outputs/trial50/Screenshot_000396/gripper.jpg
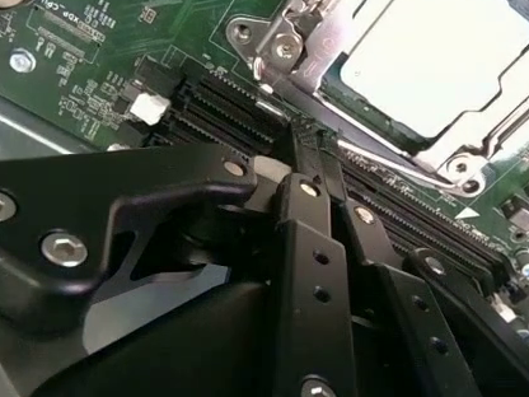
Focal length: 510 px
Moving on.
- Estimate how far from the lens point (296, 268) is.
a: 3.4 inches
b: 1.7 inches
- a
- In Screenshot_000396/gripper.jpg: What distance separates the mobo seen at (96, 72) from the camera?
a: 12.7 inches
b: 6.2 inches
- b
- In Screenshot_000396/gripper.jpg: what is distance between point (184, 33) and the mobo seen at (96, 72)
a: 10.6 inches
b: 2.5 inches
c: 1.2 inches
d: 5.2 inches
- c
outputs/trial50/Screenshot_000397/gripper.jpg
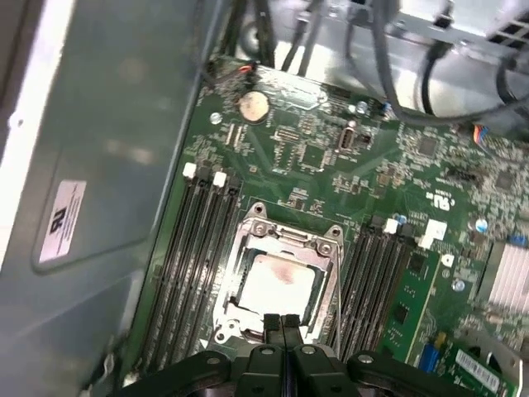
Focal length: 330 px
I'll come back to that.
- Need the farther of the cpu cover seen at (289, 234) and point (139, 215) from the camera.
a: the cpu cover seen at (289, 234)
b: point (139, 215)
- a
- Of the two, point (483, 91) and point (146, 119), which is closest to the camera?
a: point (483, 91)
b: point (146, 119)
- b
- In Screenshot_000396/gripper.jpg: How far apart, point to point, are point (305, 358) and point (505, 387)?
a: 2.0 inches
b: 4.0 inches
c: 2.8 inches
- a
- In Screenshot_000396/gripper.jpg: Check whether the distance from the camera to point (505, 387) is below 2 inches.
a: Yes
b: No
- b
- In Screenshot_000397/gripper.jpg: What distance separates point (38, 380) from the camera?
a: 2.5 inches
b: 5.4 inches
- b
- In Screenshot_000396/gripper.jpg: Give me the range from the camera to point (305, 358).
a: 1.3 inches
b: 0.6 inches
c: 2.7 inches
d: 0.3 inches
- c
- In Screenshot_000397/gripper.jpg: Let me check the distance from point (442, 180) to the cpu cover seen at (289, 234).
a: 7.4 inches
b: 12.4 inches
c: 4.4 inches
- c
